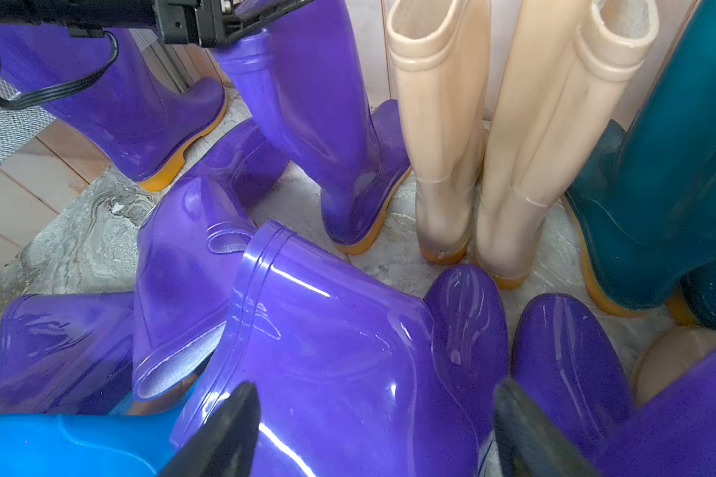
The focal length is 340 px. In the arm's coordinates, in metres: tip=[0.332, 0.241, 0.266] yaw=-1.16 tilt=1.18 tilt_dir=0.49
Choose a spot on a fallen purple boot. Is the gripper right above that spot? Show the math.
Fallen purple boot: at (333, 354)
Spot straight below the gripper: (420, 459)
Gap right in the picture ≈ -0.046 m
Gap up in the picture ≈ 0.046 m
Picture right, in the arm's axes = (cos(yaw), sin(yaw)) = (cos(-1.16), sin(-1.16)) = (0.399, -0.917)
Picture up, in the arm's axes = (-sin(yaw), cos(yaw)) = (0.917, 0.399)
Move = gap right * picture right + gap up * picture up = -0.046 * (0.399, -0.917) + 0.046 * (0.917, 0.399) = (0.024, 0.061) m
New position = tip + move = (0.332, 0.241) + (0.024, 0.061) = (0.356, 0.302) m
Length of the move = sqrt(0.024^2 + 0.061^2) = 0.066 m
Lined up (within 0.02 m)? 0.066 >= 0.02, so no
